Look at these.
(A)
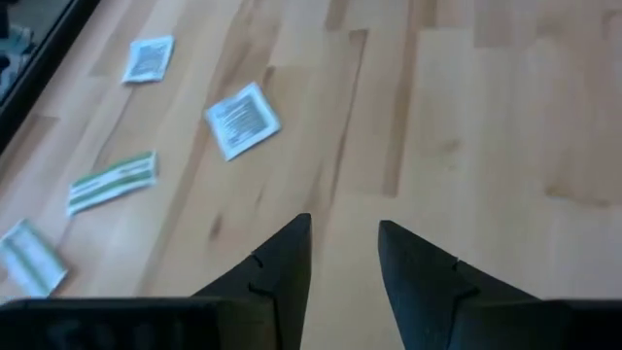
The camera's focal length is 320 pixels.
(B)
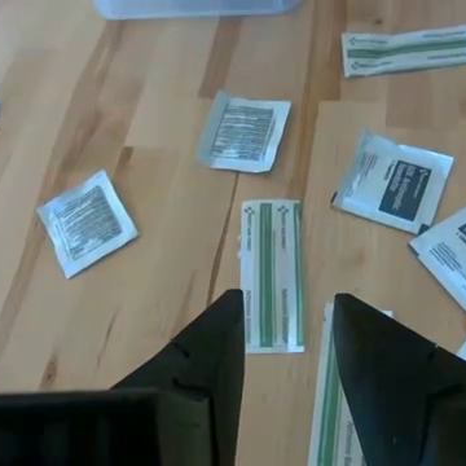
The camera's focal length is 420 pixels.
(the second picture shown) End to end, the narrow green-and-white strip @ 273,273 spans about 8.9cm.
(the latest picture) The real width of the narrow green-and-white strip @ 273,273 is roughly 3.3cm.
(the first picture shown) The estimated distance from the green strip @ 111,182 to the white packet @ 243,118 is 13.1cm.
